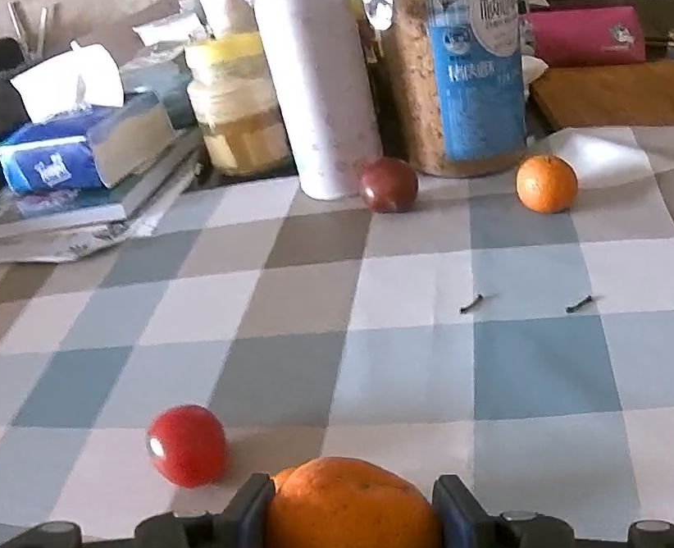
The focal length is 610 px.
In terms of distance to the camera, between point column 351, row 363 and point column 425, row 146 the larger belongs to point column 425, row 146.
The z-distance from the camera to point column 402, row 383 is 28.0 cm.
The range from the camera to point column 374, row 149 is 43.6 cm.
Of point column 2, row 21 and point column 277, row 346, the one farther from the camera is point column 2, row 21.
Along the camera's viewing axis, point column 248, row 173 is 50.5 cm out.
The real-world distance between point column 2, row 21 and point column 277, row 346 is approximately 183.2 cm.
